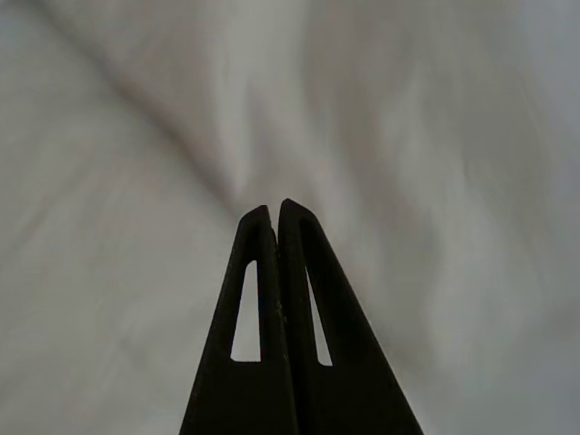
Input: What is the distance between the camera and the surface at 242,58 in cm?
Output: 22.4 cm
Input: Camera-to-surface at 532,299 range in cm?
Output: 27.3 cm
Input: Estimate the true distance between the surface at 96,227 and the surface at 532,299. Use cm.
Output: 23.6 cm
